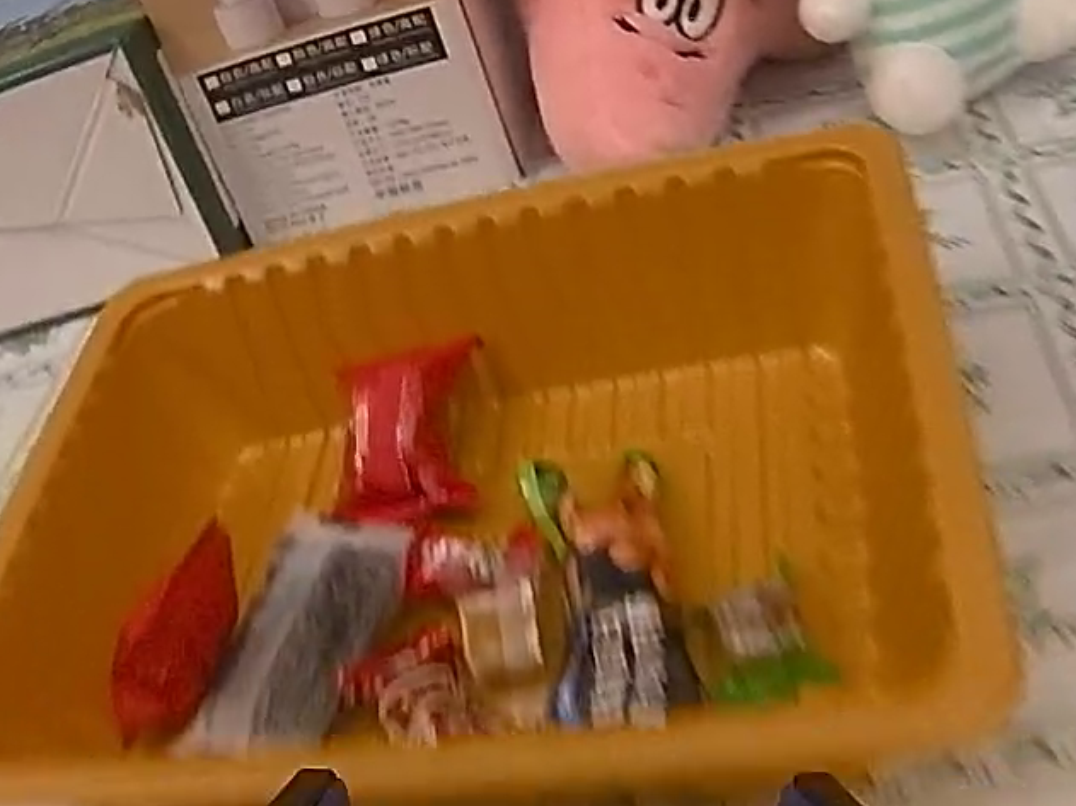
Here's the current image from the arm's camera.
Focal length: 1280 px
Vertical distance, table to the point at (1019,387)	0 centimeters
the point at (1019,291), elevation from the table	0 centimeters
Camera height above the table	26 centimeters
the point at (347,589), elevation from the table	2 centimeters
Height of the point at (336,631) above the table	2 centimeters
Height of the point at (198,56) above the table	9 centimeters
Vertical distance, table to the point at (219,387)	3 centimeters
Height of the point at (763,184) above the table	6 centimeters
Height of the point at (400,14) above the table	8 centimeters
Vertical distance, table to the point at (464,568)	2 centimeters
